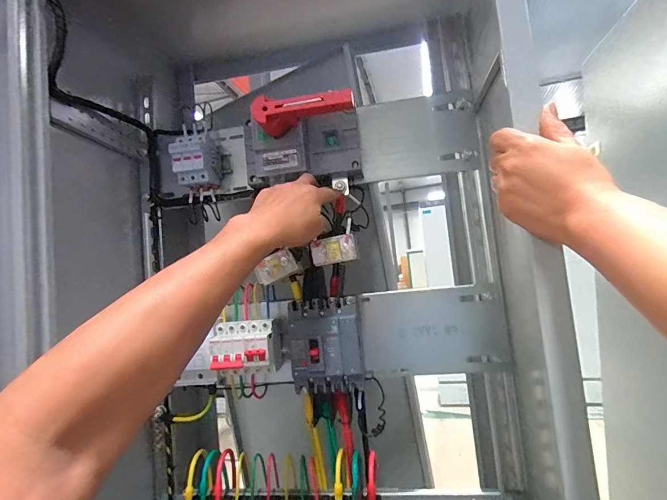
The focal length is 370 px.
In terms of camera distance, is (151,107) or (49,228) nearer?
(49,228)

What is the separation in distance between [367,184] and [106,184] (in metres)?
0.420

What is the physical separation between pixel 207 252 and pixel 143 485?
480 millimetres

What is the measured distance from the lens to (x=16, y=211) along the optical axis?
44.2 cm

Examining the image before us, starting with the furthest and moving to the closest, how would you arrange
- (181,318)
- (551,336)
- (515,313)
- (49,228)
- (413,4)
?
(413,4)
(515,313)
(49,228)
(551,336)
(181,318)

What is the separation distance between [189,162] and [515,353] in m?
0.571

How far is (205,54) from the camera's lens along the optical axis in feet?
2.687

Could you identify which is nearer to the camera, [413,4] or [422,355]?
[422,355]

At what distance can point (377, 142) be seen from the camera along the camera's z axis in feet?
1.974

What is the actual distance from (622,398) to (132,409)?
0.854 m

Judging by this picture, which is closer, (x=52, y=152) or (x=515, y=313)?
(x=52, y=152)

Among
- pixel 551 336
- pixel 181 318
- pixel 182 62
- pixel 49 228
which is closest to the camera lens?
pixel 181 318

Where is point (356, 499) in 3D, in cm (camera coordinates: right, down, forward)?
(3.3, 35.6, 52.9)

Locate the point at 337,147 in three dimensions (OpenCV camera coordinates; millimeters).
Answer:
(6, -157, 566)

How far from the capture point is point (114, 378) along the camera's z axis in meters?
0.256

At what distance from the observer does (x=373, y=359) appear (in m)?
0.570

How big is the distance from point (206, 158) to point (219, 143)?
5.7 cm

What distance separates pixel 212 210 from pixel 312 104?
0.263 metres

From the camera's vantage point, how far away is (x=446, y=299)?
56.2 centimetres

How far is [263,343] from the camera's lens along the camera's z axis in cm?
52.7

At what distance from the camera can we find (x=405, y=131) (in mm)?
598

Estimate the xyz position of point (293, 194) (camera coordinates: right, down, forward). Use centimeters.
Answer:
(-4.9, -6.9, 46.0)

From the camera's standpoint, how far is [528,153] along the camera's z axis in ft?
1.101
